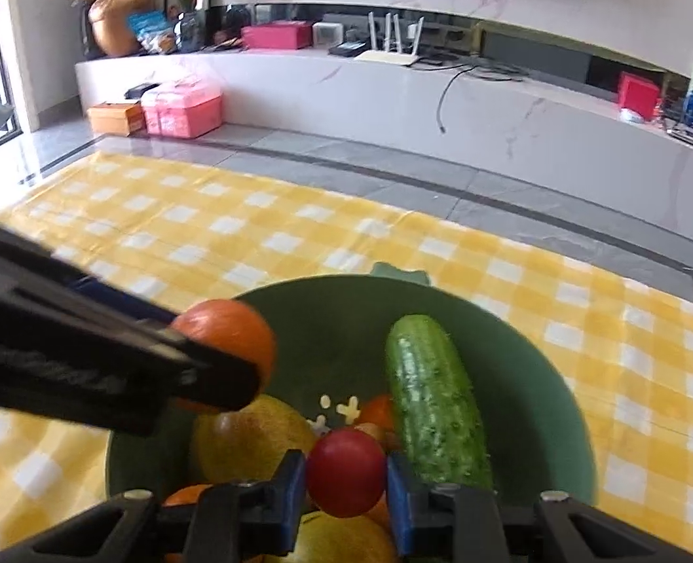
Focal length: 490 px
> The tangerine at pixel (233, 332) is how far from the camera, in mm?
170 mm
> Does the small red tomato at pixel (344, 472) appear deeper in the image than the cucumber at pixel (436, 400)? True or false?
False
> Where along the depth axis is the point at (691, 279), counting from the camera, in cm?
115.6 cm
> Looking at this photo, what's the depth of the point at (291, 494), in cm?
9.7 cm
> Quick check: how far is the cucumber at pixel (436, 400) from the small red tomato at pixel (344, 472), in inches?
3.3 in
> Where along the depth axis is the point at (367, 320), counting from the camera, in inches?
10.3 in
